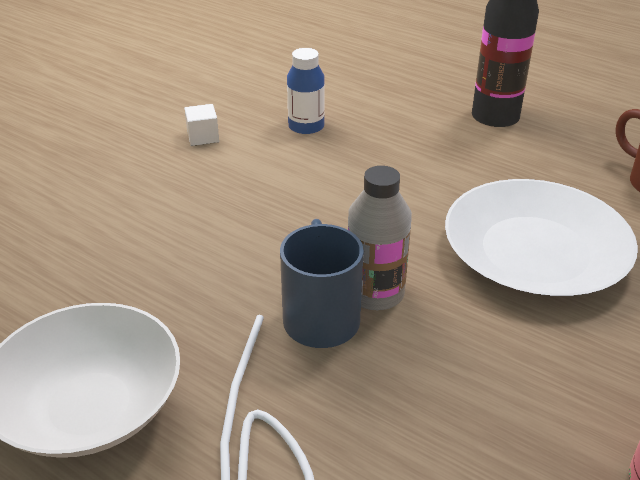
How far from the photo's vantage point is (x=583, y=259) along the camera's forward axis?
76.9 centimetres

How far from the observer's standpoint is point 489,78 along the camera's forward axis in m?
0.939

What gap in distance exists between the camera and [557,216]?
81.9cm

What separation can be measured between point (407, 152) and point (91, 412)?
47.8 centimetres

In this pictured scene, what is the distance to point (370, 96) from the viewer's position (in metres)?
1.033

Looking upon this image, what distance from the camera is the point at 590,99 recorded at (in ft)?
3.367

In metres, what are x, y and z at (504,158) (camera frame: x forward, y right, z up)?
(0.917, 0.214, 0.094)

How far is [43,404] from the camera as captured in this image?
2.067 feet

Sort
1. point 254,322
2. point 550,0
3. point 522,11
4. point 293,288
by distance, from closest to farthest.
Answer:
point 293,288, point 254,322, point 522,11, point 550,0

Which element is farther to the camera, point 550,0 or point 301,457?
point 550,0

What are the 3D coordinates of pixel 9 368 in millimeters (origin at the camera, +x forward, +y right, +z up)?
(630, -247, -102)

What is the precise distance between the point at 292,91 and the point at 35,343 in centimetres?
43.1

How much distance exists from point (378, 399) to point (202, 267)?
229mm

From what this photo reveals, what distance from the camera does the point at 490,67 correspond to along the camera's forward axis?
0.931m

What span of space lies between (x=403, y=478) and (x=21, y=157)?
1.951ft

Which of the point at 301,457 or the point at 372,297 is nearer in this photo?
the point at 301,457

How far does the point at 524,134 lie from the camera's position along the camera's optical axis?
95.9cm
